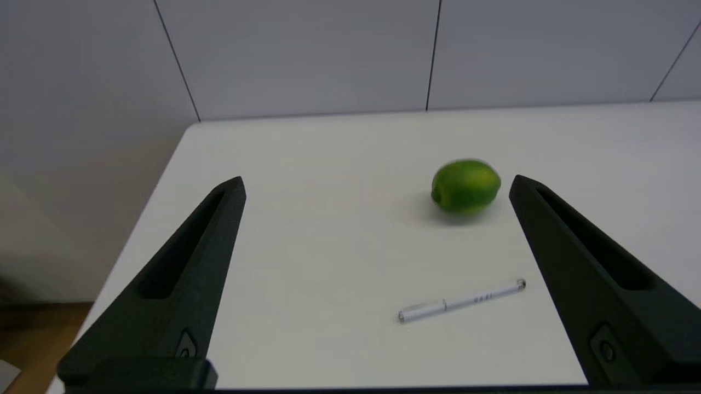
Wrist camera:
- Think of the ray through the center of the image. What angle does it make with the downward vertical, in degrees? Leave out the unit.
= 46
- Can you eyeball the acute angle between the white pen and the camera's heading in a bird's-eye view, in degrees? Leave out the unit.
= 78
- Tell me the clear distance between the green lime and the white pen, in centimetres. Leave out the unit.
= 9
